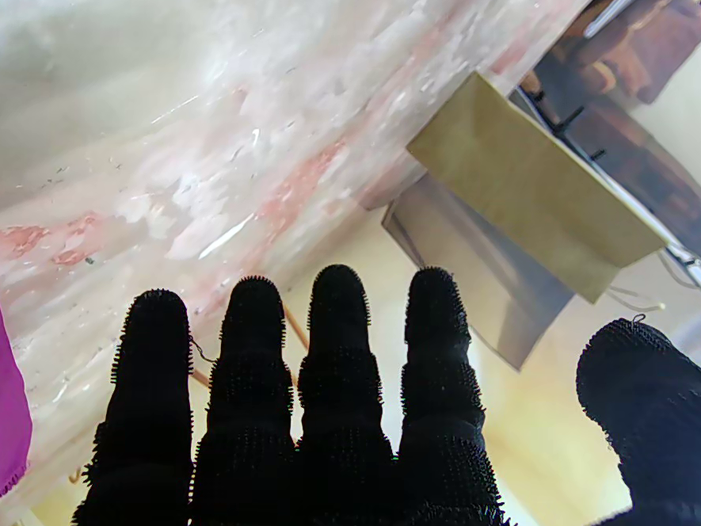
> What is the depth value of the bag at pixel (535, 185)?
The depth is 47.1 centimeters.
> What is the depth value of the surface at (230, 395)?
The depth is 9.5 centimeters.
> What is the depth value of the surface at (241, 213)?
The depth is 26.5 centimeters.
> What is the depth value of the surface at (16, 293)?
The depth is 15.3 centimeters.
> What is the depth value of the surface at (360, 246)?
The depth is 74.8 centimeters.
